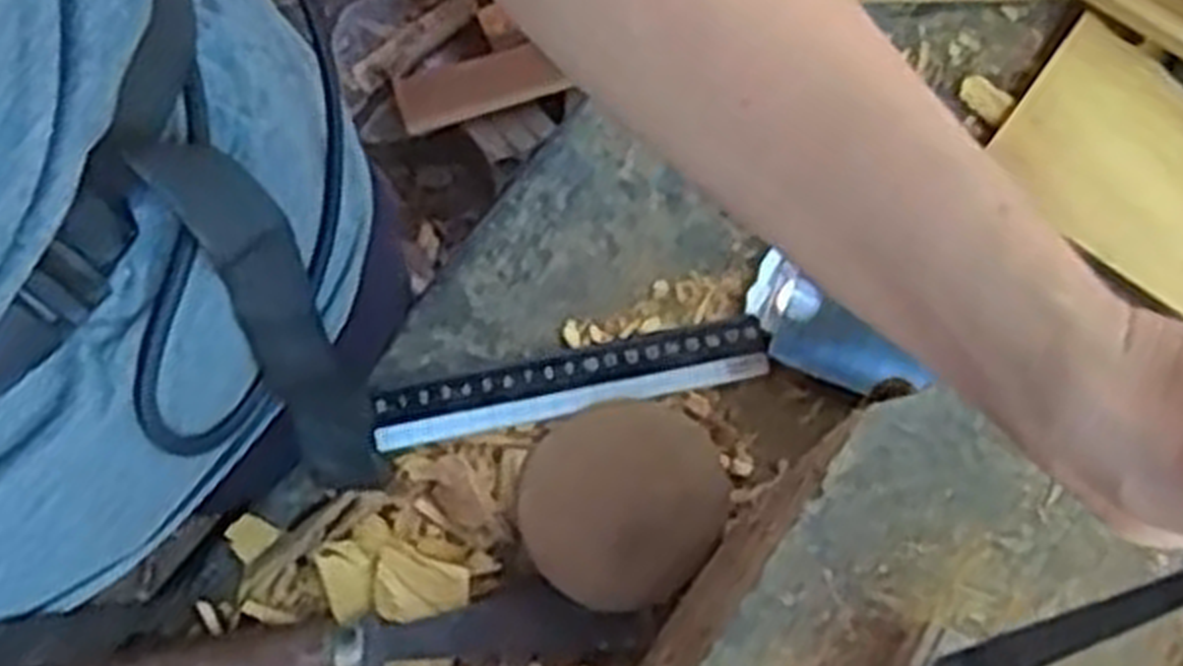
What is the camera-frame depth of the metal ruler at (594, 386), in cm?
62.9
